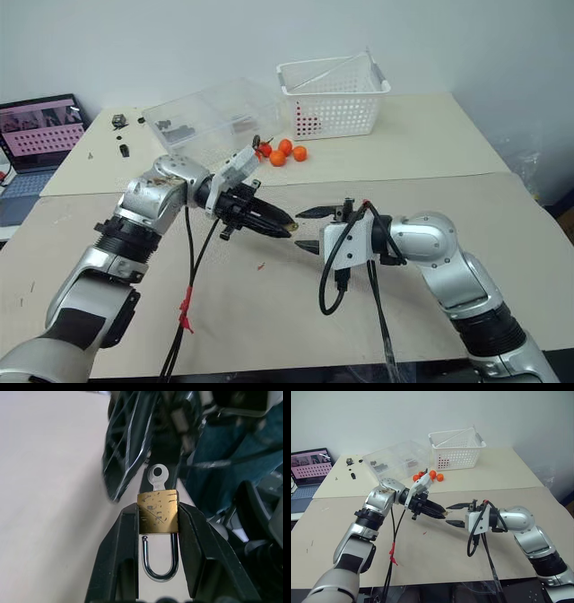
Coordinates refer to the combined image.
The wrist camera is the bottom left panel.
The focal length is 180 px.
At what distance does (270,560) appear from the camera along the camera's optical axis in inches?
11.79

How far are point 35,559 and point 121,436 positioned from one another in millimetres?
169

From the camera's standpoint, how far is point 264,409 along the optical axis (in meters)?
0.113

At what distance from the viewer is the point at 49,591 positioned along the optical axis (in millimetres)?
169

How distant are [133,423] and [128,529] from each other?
52 mm

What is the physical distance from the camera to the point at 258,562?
314mm

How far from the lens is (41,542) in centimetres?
19.9

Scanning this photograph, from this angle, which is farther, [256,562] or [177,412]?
[256,562]

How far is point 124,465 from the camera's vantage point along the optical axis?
0.090 meters

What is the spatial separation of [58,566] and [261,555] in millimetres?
339

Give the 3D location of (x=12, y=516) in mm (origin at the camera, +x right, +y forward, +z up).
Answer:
(-156, 210, -22)

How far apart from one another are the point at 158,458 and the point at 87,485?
173 mm

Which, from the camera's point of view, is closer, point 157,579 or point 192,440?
point 157,579

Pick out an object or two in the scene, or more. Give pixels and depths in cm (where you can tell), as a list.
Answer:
- silvery shackle [160,560]
- brass padlock [158,512]: 9.1 cm
- small silver key [158,476]: 10.7 cm

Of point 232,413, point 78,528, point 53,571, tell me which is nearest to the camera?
point 232,413

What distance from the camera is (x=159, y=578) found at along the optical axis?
0.099 m

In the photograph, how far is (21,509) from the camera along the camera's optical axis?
0.219 meters

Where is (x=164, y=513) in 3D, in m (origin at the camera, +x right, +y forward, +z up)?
(0.012, 0.091, -0.008)
